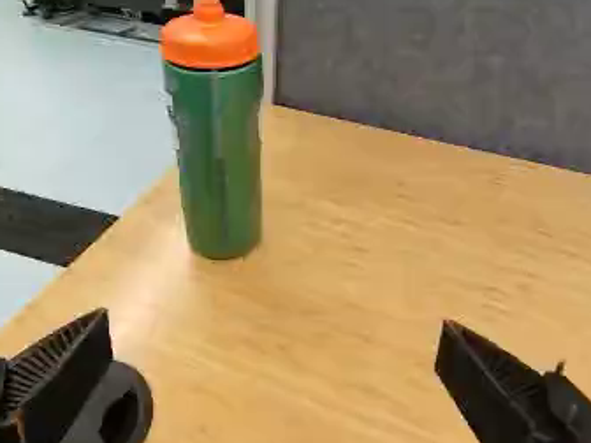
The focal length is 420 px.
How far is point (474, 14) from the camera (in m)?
0.50
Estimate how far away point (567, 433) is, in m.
0.11
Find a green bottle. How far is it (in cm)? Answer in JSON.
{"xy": [218, 160], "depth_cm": 33.1}
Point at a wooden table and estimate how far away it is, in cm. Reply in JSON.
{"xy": [398, 269], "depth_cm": 41.2}
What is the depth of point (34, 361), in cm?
14.2
